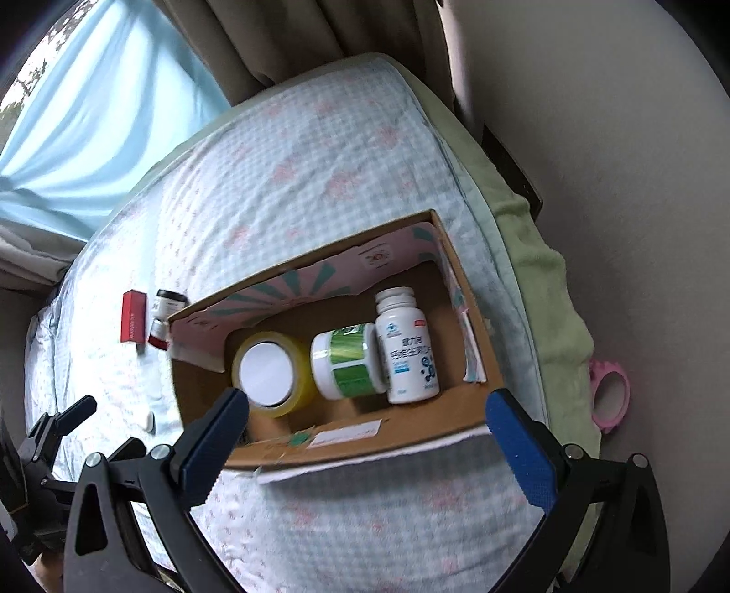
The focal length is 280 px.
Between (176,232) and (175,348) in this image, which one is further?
(176,232)

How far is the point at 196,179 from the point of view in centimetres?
45.2

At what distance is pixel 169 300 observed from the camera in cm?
35.9

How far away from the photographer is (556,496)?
4.9 centimetres

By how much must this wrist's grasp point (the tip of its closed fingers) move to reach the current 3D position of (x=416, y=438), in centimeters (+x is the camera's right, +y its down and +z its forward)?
(3.5, 5.3, 5.5)

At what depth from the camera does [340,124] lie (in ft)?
1.25

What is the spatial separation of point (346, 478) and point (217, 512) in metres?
0.25

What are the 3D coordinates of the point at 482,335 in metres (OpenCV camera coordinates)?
(0.082, 0.016, 0.185)

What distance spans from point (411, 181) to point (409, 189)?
0.045 ft

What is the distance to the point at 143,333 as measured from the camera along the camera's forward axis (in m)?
0.42

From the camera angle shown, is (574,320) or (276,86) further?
(276,86)

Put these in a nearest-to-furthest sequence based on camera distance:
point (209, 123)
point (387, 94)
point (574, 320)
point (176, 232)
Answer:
point (574, 320)
point (387, 94)
point (176, 232)
point (209, 123)

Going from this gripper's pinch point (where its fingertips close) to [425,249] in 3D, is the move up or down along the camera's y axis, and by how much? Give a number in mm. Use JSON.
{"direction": "up", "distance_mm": 98}

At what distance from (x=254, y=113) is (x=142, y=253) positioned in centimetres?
38.6

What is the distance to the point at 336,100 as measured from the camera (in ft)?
1.30

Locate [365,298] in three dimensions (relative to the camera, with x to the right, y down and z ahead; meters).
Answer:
(0.000, -0.015, 0.308)

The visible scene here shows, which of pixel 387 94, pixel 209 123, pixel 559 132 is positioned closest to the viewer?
pixel 559 132

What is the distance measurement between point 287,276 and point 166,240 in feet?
1.29

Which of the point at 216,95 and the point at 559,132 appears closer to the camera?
the point at 559,132

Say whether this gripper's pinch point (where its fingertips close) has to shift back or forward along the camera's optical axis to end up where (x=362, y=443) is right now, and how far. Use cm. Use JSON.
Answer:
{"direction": "forward", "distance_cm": 7.4}

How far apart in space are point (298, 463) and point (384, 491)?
119mm

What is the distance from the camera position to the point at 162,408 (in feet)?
1.24

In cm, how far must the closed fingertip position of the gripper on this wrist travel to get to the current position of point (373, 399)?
17.0

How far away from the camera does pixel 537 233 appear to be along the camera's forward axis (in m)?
0.30

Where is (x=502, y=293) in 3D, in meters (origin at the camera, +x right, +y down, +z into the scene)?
(0.143, -0.019, 0.269)

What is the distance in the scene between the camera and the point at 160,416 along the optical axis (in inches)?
14.74

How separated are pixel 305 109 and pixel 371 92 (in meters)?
0.13
